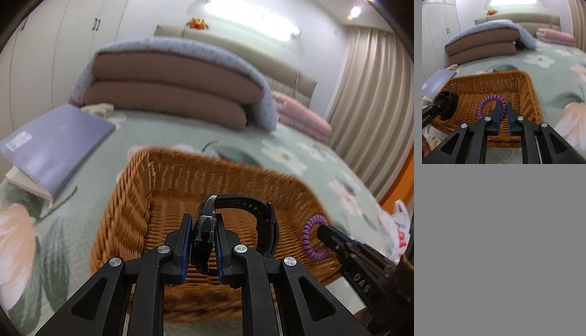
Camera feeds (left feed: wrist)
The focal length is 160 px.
Query: What distance separates point 198,192 from the camera? Measure in centimeters. Roughly is fine.
Result: roughly 23 cm
Query: What distance separates the brown wicker basket at pixel 134,206 from the camera? Measure in centimeters. Roughly is fine.
Result: roughly 15 cm
Query: What distance separates the black wristwatch at pixel 261,217 from the camera? Measure in centimeters. Roughly is fine.
Result: roughly 12 cm
